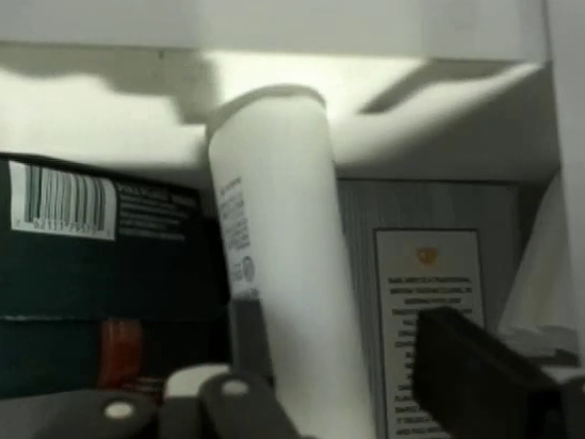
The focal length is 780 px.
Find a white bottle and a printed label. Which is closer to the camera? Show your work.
White bottle: pixel (272, 168), depth ≈ 17.3 cm
Printed label: pixel (64, 202), depth ≈ 22.2 cm
Depths: 17.3 < 22.2
Closer: white bottle
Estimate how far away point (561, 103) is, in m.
0.156
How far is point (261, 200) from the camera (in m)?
0.174
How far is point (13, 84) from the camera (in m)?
0.156
